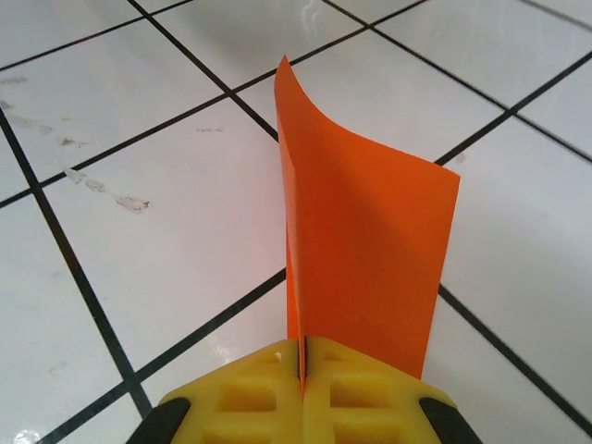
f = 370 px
Query: camera to the paper at (370, 250) distance pls
Result: 14 cm.
Query: In terms of depth, which comes first from the camera: the surface at (342, 80) or the surface at (374, 299)?
Result: The surface at (374, 299).
Query: Of the surface at (545, 301) and the surface at (197, 186), is the latter farther from the camera? Answer yes or no.
Result: Yes.
Query: What distance separates the paper at (370, 250) from the surface at (181, 75)?
Result: 14 cm.
Query: Check whether the surface at (105, 21) lies at a greater depth than the surface at (76, 264). Answer yes or no.
Result: Yes.
Query: dist the surface at (105, 21) to the surface at (197, 186)?
Result: 16 cm.
